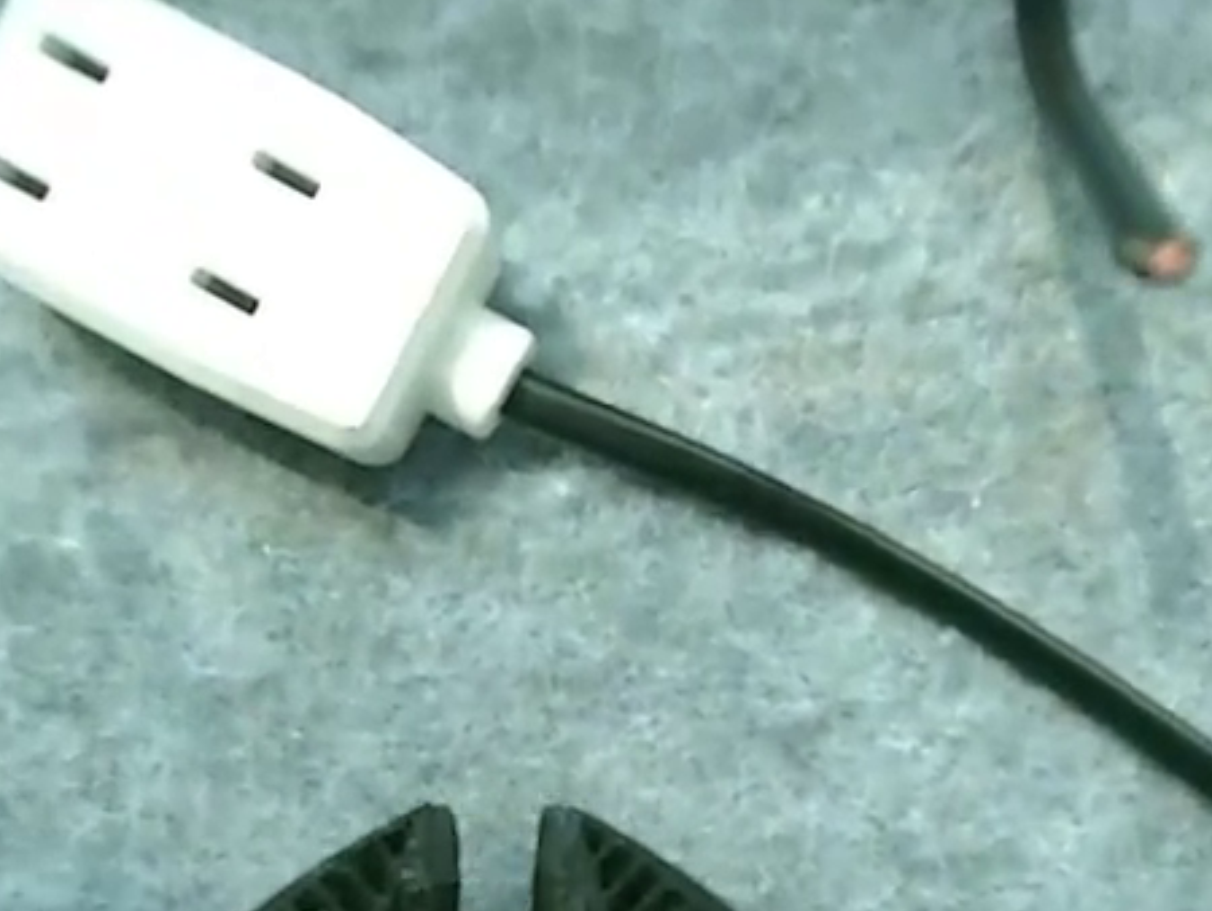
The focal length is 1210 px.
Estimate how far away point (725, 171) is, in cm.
12.8
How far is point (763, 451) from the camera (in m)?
0.127
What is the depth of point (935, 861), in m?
0.126
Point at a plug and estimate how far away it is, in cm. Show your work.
Pixel: (160, 181)
Edges: (167, 371), (317, 87)
Size in pixels = sqrt((317 - 167)^2 + (371 - 87)^2) = 321 px
True size: about 2.9 cm
Depth = focal length * true size / size in pixels = 1210 * 2.9 / 321 = 10.9 cm
